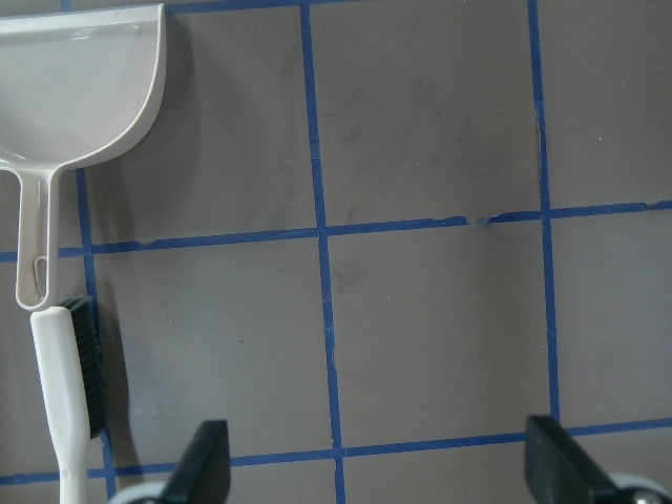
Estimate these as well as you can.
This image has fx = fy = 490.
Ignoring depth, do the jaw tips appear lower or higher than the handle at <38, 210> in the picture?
lower
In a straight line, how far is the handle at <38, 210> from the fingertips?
42.1 cm
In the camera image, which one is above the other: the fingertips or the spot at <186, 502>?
the fingertips
